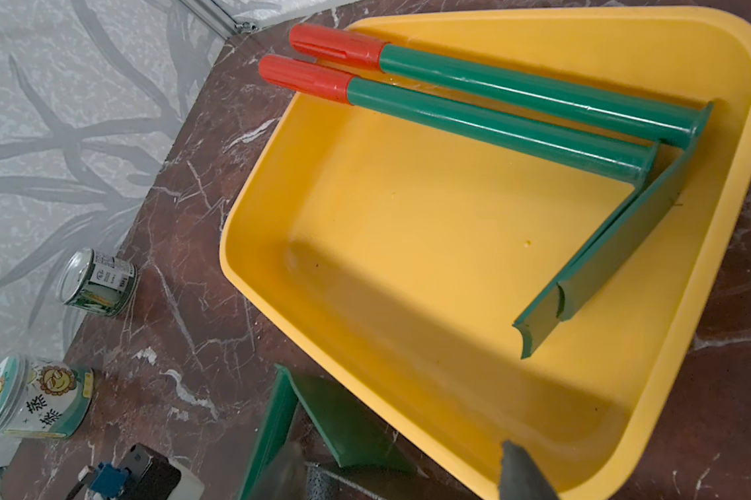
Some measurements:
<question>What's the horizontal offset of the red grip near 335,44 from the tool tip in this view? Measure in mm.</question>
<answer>Left by 58 mm</answer>
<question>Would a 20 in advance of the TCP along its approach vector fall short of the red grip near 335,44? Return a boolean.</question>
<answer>False</answer>
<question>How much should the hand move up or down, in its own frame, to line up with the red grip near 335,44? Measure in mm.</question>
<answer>Up by 34 mm</answer>
